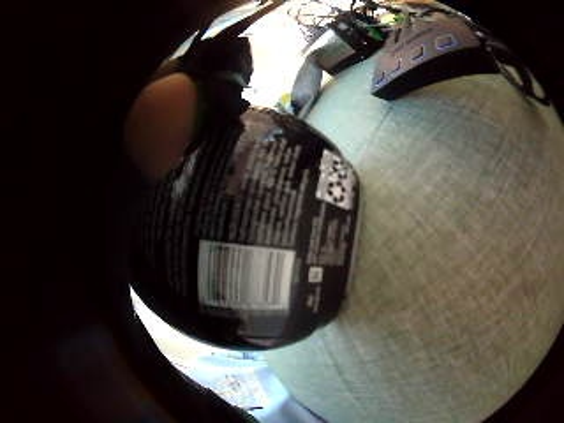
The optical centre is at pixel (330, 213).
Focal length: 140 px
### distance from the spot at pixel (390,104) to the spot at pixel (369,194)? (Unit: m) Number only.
0.071

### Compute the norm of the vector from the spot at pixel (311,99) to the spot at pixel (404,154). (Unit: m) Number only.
0.257

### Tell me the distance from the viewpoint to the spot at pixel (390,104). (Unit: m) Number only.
0.079

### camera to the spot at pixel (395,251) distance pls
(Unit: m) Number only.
0.063

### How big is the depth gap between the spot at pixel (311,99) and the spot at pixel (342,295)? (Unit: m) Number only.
0.152

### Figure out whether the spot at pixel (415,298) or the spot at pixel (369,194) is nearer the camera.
spot at pixel (415,298)

